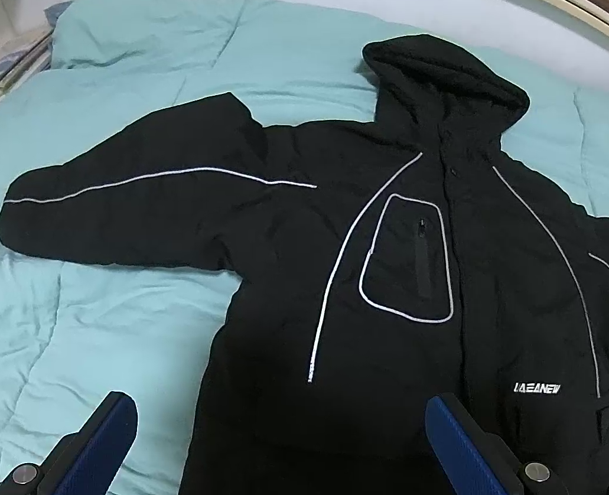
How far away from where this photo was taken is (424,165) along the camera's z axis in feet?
1.608

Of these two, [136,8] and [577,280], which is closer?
[577,280]

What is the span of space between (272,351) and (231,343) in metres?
0.037

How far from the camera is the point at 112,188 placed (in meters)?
0.386

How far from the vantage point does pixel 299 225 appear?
38.2 cm

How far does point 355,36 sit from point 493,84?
0.280 metres

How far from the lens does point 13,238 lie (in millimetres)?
393

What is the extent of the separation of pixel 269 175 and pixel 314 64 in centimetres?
32.4

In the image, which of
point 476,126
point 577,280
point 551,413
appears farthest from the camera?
point 476,126

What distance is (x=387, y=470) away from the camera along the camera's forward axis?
272 mm

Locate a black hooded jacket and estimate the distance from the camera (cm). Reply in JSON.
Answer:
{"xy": [410, 336], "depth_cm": 34.6}

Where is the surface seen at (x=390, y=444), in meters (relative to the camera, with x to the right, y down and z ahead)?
(0.080, 0.174, 0.286)

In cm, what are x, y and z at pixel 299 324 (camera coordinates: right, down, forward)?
(-0.4, 7.2, 33.6)

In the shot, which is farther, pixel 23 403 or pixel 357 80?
pixel 357 80

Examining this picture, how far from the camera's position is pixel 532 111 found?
0.573 meters

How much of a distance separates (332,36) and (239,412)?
66.6 cm

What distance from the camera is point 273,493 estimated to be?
0.252 m

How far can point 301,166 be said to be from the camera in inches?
17.40
